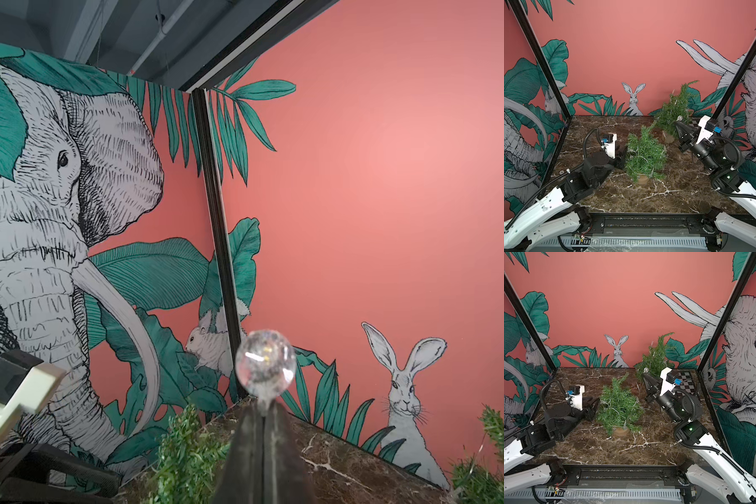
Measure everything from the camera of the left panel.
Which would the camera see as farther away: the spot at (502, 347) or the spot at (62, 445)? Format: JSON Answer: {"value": "spot at (62, 445)"}
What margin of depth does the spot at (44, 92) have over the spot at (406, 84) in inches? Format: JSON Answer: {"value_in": 4.2}
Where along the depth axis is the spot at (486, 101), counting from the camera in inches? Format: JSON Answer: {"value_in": 17.6}
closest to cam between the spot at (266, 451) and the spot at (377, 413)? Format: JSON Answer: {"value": "spot at (266, 451)"}
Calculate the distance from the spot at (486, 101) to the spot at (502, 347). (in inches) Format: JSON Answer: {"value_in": 15.0}
